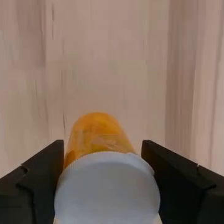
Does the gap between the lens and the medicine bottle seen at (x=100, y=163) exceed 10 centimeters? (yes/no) no
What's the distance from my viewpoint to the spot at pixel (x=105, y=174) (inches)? Roughly 2.8 inches.
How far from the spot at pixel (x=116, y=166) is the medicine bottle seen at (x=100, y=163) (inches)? approx 0.2 inches
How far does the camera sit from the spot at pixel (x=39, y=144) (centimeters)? Roughly 18.3 centimeters from the viewpoint.
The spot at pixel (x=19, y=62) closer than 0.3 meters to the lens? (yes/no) yes
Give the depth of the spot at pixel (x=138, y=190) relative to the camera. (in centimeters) The depth is 7.3 centimeters.
